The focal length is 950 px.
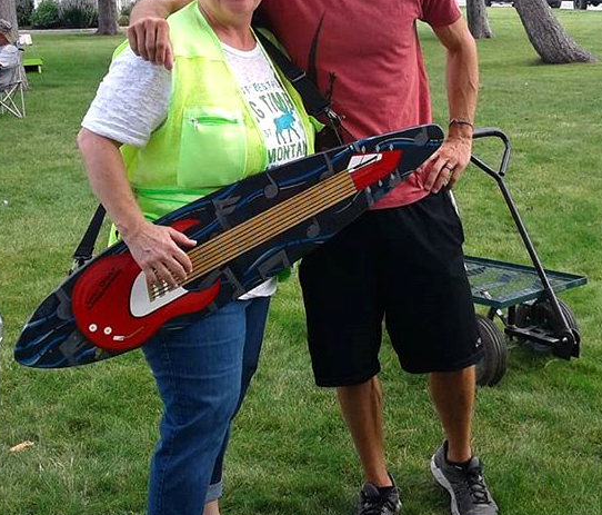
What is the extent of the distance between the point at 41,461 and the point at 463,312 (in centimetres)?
136

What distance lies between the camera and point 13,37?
302 cm

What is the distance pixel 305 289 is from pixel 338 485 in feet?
2.25

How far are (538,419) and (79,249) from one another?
166cm

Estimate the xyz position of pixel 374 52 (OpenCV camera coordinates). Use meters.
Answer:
(0.16, -0.45, 2.09)

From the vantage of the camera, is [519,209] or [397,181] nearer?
[397,181]

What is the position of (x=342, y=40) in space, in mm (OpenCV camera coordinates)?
(91, -474, 2056)

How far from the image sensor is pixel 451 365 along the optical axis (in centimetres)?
234

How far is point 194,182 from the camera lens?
1781 millimetres

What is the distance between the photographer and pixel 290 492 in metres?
2.67

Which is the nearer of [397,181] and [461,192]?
[397,181]

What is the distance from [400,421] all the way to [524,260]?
161 centimetres

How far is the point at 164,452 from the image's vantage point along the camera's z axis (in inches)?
76.5

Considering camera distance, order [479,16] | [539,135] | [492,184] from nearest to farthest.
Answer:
[479,16] < [539,135] < [492,184]

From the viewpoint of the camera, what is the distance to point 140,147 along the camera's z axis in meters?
1.75

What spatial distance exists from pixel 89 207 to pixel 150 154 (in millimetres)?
3051

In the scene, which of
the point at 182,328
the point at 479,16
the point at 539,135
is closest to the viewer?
the point at 182,328

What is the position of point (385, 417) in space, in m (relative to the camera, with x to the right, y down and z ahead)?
(0.27, 0.51, 3.06)

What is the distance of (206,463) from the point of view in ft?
6.40

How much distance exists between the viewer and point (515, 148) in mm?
5380

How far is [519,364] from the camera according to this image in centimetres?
340

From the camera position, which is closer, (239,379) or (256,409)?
(239,379)

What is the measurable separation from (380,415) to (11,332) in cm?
184
